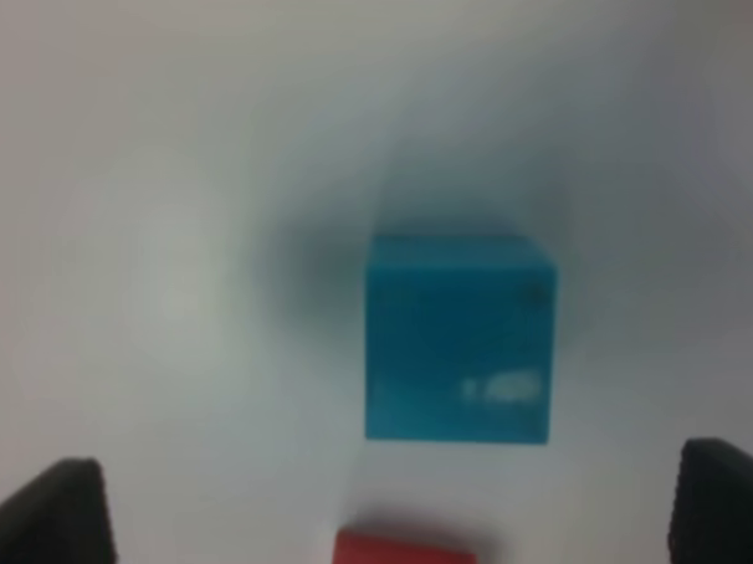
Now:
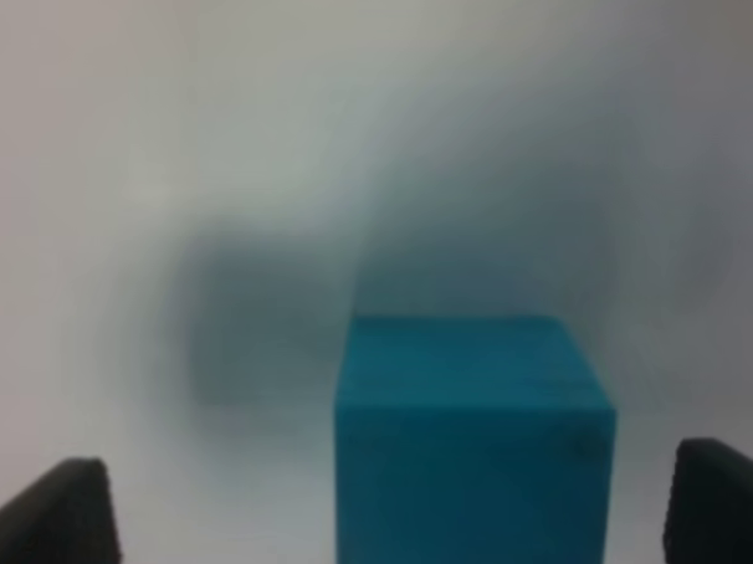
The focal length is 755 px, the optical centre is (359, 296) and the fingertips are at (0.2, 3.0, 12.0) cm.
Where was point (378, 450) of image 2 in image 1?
[394, 303]
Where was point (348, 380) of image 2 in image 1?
[375, 259]
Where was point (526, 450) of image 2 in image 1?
[496, 301]
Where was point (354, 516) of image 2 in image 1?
[378, 350]
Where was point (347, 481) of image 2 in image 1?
[373, 325]
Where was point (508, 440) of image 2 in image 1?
[484, 294]
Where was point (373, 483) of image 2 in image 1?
[391, 327]
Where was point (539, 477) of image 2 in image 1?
[505, 321]
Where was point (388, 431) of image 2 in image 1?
[401, 289]
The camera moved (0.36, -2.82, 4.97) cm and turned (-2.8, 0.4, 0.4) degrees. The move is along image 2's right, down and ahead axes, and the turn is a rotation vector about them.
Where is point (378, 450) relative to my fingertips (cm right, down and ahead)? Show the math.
Match in image 1: (394, 303)
Lens distortion: small
Corrected for the turn = (394, 303) rotated by (2.8, -0.4, -0.4) degrees = (389, 266)
Disparity in y = 266 - 450 = -184 px
Pixels from centre = 266 - 296 = -30 px
Depth = (focal length * move down - pixels from centre * move ahead) / disparity = (755 * (-2.82) - (-30) * 4.97) / (-184) = (-2129.1 - (-149.1)) / (-184) = -1980 / (-184) = 10.8 cm
Right of the camera = (x - centre x) * depth / focal length = (378 - 359) * 10.8 / 755 = 0.3 cm
Down from the camera = (y - centre y) * depth / focal length = (450 - 296) * 10.8 / 755 = 2.2 cm
From the fingertips = (right, down, depth) - fingertips = (0.3, 2.2, 10.8) - (0.2, 3.0, 12.0) = (0.1, -0.8, -1.2) cm
Would closing now pinch that exact spot? maybe
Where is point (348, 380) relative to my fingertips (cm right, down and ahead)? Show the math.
Match in image 1: (375, 259)
Lens distortion: small
Corrected for the turn = (375, 259) rotated by (2.8, -0.4, -0.4) degrees = (369, 222)
Disparity in y = 222 - 380 = -158 px
Pixels from centre = 222 - 296 = -74 px
Depth = (focal length * move down - pixels from centre * move ahead) / disparity = (755 * (-2.82) - (-74) * 4.97) / (-158) = (-2129.1 - (-367.78)) / (-158) = -1761.32 / (-158) = 11.1 cm
Right of the camera = (x - centre x) * depth / focal length = (348 - 359) * 11.1 / 755 = -0.2 cm
Down from the camera = (y - centre y) * depth / focal length = (380 - 296) * 11.1 / 755 = 1.2 cm
From the fingertips = (right, down, depth) - fingertips = (-0.2, 1.2, 11.1) - (0.2, 3.0, 12.0) = (-0.4, -1.8, -0.9) cm
Would closing now pinch that exact spot? no
